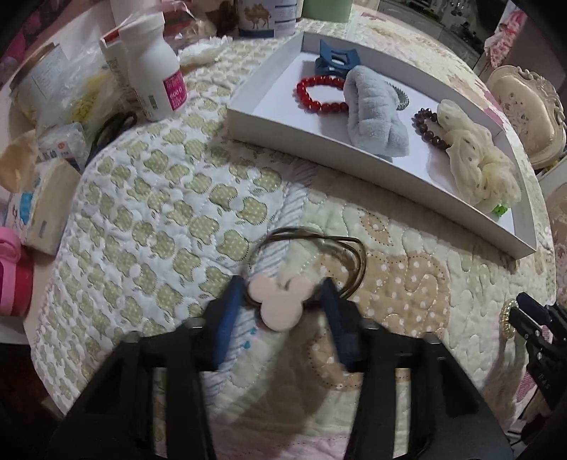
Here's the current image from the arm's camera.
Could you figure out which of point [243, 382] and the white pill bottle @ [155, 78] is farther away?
The white pill bottle @ [155, 78]

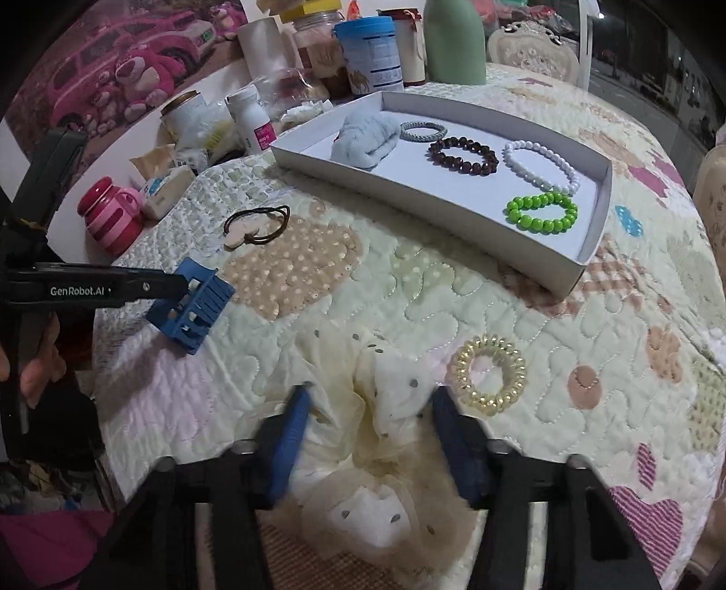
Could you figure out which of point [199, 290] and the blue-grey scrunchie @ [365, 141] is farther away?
The blue-grey scrunchie @ [365, 141]

